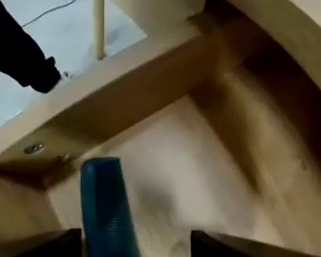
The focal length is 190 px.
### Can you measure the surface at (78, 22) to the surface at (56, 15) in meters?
0.123

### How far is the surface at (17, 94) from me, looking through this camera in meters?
0.564

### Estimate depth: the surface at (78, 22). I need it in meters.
0.643

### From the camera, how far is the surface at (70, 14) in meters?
0.651

